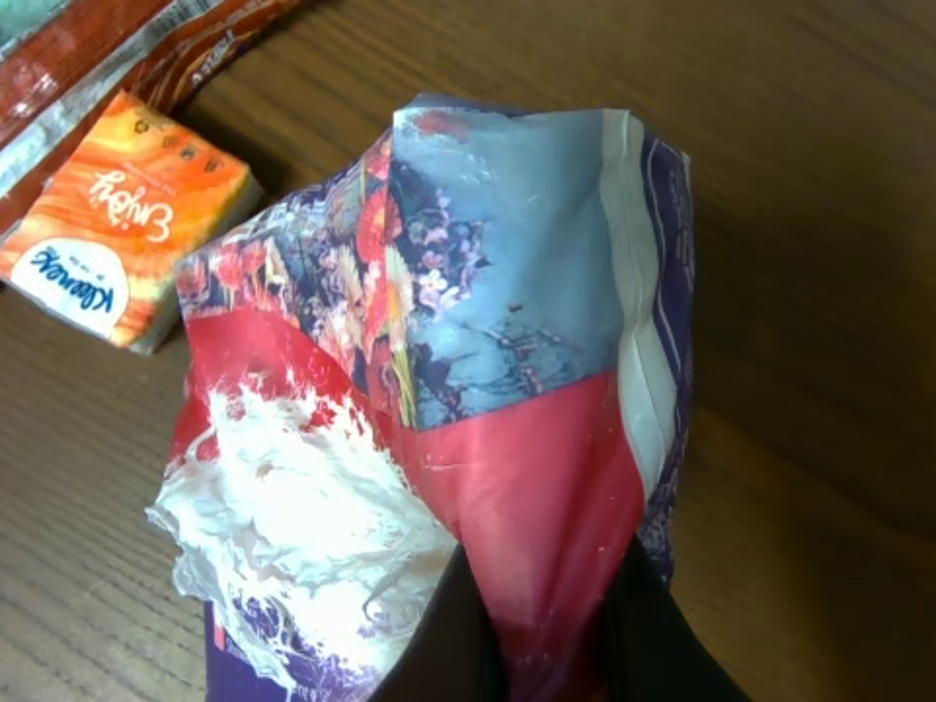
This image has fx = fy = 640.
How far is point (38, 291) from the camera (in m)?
0.20
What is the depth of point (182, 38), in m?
0.22
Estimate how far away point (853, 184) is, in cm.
26.9
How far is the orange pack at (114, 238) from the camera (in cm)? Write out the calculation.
Physical size ≈ 7.2 cm
Edge pixels: (60, 317), (190, 131)
Size in pixels = √((190 - 60)² + (317 - 131)²) = 227 px
Distance from the camera = focal length × physical size / size in pixels = 640 × 7.2 / 227 = 20.3 cm
